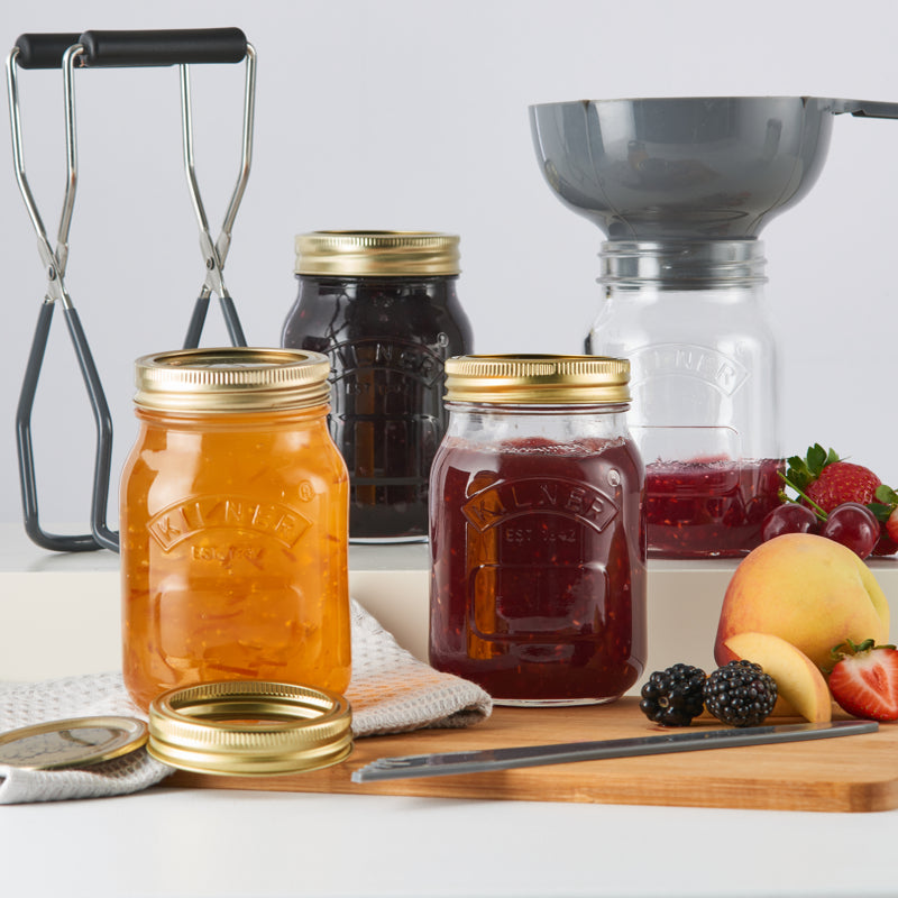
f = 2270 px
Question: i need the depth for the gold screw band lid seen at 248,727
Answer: 76.9 centimeters

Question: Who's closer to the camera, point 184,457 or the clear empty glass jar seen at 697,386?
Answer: point 184,457

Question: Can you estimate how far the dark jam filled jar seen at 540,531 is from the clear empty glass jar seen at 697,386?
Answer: 15.6 centimeters

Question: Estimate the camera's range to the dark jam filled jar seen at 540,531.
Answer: 84.3 centimeters

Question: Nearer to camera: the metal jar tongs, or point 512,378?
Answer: point 512,378

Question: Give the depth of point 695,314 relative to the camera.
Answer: 96.9 centimeters

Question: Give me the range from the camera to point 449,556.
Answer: 85.9 centimeters

